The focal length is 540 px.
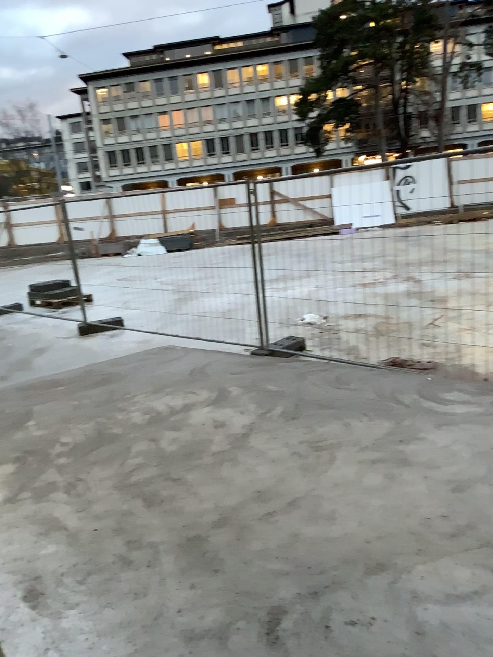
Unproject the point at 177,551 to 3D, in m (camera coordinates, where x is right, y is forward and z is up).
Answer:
(-0.30, 2.37, -1.00)

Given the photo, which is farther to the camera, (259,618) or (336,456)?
(336,456)

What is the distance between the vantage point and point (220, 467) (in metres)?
3.22

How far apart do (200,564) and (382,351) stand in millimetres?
3105

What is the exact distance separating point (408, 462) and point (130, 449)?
70.8 inches

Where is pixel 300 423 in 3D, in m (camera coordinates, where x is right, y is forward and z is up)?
(0.38, 3.78, -0.71)

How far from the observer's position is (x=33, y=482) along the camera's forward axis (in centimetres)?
333

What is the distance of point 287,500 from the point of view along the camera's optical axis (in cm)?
273

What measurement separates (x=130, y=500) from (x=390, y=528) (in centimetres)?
136

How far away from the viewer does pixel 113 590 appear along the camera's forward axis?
84.7 inches

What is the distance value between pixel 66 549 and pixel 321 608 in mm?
1230

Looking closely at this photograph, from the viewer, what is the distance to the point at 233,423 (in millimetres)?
3926

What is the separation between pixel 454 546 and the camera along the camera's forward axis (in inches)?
85.8

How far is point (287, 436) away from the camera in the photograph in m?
3.57

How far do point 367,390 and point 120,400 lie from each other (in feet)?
6.97

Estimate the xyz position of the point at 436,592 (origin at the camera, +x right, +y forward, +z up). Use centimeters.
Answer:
(68, 193, -96)

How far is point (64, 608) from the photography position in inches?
82.0

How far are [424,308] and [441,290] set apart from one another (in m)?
0.23

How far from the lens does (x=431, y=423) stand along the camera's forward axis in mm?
3492
